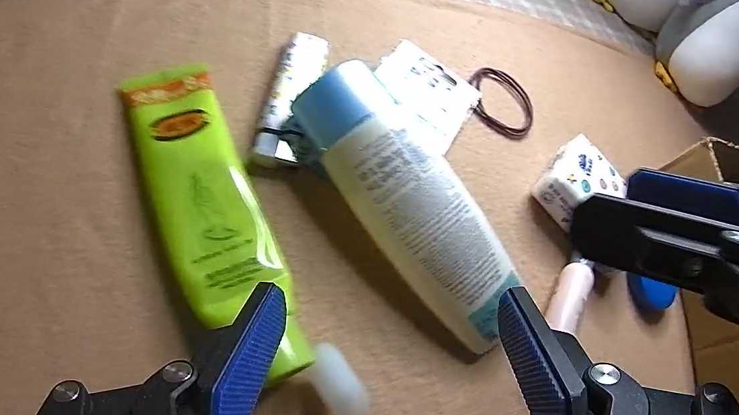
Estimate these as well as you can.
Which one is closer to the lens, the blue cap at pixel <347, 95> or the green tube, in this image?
green tube
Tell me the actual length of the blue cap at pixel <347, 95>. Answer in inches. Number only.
1.6
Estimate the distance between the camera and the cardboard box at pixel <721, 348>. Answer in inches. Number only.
8.1
